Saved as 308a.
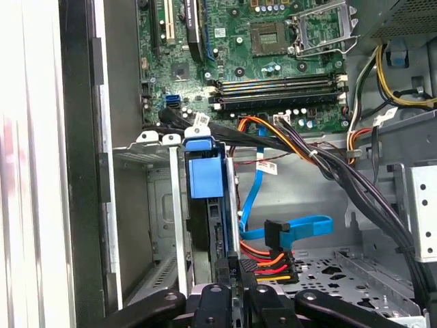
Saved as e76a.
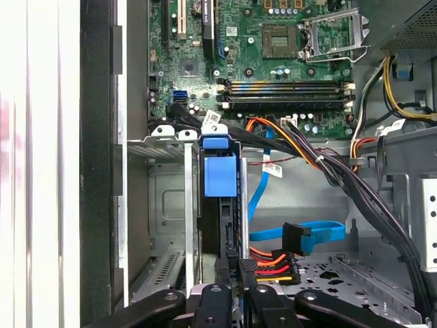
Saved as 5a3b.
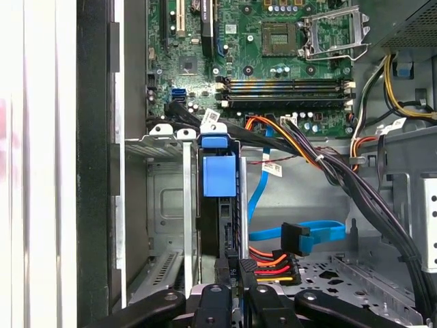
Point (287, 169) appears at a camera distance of 33.9 centimetres.
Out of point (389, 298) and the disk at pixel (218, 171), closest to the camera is the disk at pixel (218, 171).
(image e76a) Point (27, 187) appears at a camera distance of 33.6 centimetres.
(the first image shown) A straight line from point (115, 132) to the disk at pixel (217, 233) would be 11.4 centimetres long.
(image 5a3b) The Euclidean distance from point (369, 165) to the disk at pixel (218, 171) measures 18.7 centimetres.
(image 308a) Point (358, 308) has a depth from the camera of 9.8 centimetres.
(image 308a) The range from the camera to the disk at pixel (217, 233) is 18.5 centimetres.
